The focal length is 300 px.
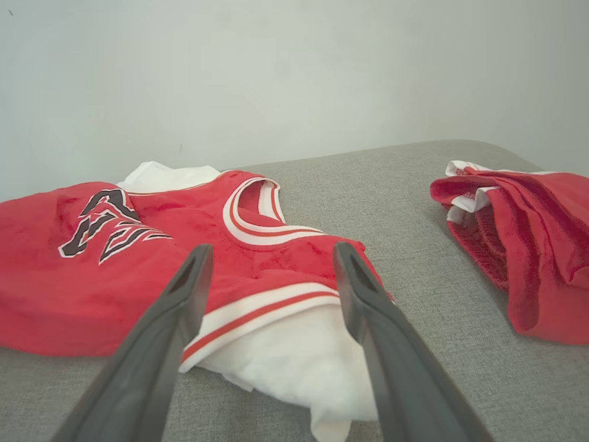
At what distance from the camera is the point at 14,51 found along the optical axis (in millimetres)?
449

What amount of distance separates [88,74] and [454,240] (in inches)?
22.50

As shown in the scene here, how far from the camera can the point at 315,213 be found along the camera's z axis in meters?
0.282

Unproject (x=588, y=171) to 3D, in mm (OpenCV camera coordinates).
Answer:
(627, -106, 647)

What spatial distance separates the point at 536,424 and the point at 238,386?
0.470ft

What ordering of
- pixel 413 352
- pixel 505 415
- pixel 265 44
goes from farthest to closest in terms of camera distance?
pixel 265 44
pixel 505 415
pixel 413 352

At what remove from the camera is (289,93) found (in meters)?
0.523

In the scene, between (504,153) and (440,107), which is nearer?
(504,153)

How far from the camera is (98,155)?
1.754 feet

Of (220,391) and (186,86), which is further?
(186,86)

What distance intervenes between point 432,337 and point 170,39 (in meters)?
0.531

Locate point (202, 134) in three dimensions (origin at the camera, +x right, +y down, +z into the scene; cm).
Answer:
(-16.3, -15.5, 54.0)

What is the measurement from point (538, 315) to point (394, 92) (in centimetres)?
47.1

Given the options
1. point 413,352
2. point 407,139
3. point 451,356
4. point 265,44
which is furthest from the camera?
point 407,139

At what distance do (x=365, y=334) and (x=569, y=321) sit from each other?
14.8cm

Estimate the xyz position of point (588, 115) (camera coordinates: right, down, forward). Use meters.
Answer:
(0.566, -0.202, 0.586)

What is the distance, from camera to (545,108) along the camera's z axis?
22.56 inches

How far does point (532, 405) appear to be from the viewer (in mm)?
136

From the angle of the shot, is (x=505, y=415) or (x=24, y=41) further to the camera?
(x=24, y=41)

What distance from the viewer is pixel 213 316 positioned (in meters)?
0.138

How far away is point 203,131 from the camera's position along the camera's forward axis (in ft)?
1.762

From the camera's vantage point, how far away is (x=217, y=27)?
1.536ft
